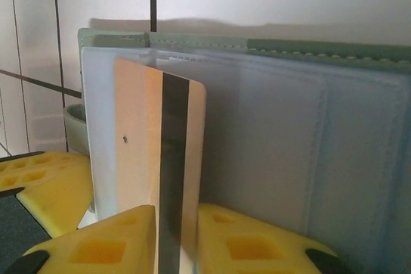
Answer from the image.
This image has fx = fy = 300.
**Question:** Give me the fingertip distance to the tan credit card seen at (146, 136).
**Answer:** I'd put it at 1.1 inches.

